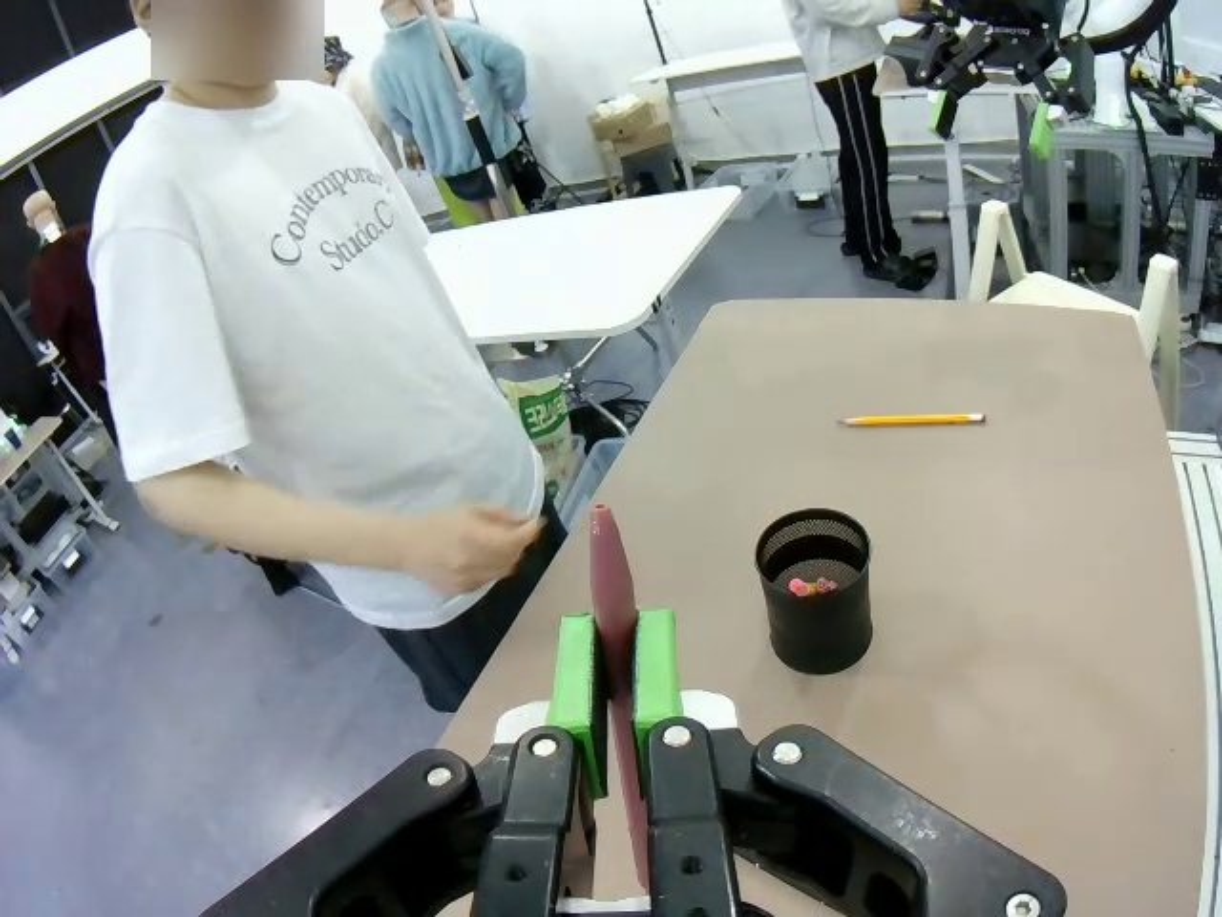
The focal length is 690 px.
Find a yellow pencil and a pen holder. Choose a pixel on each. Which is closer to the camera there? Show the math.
Yellow pencil: at (905, 419), depth ~ 68.6 cm
Pen holder: at (821, 631), depth ~ 47.2 cm
Depths: 47.2 < 68.6
Closer: pen holder
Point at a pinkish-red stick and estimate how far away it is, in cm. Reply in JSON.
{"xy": [613, 593], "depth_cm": 14.3}
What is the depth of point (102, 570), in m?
2.95
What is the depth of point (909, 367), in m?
0.75
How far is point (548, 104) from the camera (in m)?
4.22
